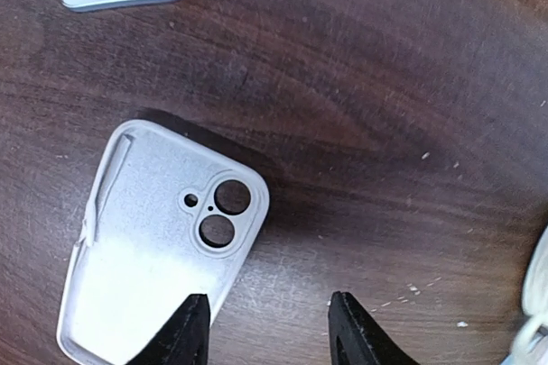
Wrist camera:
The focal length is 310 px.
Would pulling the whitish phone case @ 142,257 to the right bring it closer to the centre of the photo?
yes

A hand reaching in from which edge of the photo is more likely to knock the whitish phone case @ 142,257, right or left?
left

